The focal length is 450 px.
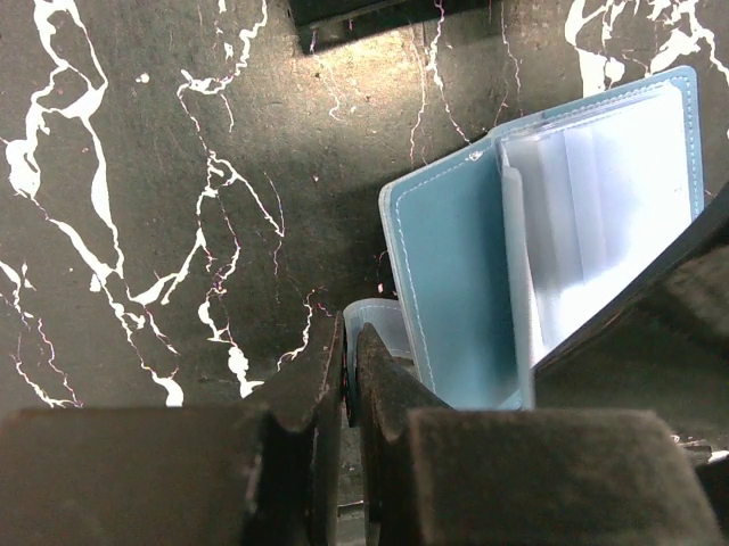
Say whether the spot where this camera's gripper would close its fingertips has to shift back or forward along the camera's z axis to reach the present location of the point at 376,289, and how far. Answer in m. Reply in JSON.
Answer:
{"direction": "forward", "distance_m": 0.041}

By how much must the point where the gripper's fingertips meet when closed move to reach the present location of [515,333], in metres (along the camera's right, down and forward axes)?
(0.056, 0.001, 0.004)

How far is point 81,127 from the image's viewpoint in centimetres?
16.2

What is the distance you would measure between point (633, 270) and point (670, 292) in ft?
0.25

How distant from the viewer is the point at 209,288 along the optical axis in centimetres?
18.5

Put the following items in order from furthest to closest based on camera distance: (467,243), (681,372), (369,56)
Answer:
1. (369,56)
2. (467,243)
3. (681,372)

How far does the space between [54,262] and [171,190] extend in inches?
2.24

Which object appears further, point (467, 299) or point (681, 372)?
point (467, 299)

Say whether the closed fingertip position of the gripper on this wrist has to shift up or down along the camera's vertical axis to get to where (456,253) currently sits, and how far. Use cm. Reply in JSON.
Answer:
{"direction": "up", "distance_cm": 2.6}

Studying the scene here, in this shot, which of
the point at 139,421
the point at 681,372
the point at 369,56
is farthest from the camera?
the point at 369,56

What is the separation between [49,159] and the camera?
0.541 ft

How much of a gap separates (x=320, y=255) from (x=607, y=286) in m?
0.11

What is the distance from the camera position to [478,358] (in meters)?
0.15

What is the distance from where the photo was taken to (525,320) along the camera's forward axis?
0.15m

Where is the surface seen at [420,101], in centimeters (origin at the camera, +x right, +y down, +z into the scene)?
(2.4, -6.6, 16.8)

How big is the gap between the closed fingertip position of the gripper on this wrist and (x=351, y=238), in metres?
0.05

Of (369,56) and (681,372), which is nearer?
(681,372)

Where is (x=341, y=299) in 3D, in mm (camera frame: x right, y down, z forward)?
(-6, 10, 190)

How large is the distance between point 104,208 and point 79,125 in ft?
0.10

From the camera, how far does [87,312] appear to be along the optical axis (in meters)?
0.18

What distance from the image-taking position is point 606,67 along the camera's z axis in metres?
0.17

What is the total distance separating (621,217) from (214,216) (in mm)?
157

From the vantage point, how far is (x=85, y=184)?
16.8 cm

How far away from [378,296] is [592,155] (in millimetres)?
97

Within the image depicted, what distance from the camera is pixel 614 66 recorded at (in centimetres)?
16.8

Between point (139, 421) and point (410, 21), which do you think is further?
point (410, 21)

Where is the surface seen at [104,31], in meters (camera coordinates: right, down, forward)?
(-0.087, -0.085, 0.153)
